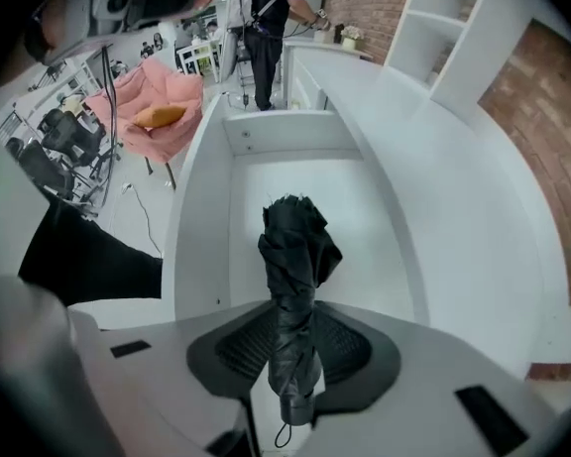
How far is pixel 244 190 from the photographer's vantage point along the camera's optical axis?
240 mm

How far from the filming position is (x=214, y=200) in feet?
0.60

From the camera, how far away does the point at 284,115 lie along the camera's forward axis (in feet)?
0.67

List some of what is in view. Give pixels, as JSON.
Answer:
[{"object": "folded black umbrella", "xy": [294, 261]}, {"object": "open white drawer", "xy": [352, 217]}]

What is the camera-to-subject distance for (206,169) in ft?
0.53

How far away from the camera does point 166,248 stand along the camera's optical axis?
105mm

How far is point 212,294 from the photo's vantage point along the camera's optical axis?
149 mm

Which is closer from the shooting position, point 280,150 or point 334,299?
point 334,299

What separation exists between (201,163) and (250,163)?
0.12 meters

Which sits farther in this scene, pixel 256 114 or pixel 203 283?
pixel 256 114

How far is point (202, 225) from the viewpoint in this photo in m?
0.15

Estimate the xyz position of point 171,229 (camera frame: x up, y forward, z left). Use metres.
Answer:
(-0.001, 0.110, 0.096)

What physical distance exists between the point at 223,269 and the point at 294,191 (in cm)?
15.7

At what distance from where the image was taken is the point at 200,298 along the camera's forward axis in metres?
0.13

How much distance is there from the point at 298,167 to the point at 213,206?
15.9 cm

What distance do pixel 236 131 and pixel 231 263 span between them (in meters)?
0.21

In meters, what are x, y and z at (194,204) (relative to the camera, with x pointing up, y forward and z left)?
(0.024, 0.137, 0.090)
